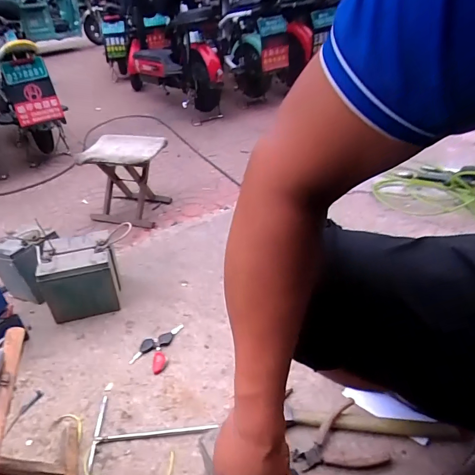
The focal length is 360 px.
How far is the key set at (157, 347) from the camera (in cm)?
88.2
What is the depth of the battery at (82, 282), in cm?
98.1
